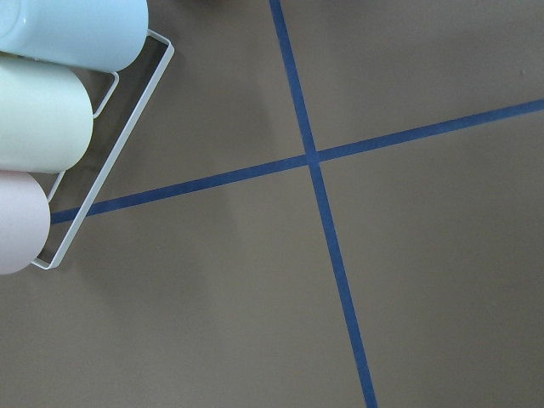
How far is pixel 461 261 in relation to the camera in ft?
1.177

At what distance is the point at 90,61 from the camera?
261mm

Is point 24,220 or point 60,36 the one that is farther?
point 24,220

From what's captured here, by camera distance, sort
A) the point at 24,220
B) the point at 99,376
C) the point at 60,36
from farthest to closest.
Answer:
the point at 99,376, the point at 24,220, the point at 60,36

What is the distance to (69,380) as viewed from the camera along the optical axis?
355 mm

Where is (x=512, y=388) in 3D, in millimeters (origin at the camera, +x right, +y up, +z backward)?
(217, -165, -355)

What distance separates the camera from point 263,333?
1.171 feet

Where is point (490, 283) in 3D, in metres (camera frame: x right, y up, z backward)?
(0.198, -0.070, -0.358)

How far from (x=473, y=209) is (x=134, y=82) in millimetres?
330

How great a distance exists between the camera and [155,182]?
14.22 inches

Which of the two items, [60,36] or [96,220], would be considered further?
[96,220]

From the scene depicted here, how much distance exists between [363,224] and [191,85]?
0.665 feet

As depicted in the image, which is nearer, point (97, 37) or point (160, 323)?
point (97, 37)

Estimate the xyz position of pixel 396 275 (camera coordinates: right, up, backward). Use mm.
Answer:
(112, -63, -358)

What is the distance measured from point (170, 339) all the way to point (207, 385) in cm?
5.3

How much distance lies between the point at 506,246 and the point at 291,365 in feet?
0.731

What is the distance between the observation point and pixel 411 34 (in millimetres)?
365

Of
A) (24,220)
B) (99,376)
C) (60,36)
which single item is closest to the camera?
(60,36)

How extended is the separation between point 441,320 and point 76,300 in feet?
1.086

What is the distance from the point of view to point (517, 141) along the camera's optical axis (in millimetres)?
362

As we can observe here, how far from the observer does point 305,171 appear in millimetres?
362

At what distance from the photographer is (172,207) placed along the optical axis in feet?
1.182

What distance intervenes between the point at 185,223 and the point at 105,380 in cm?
15.8
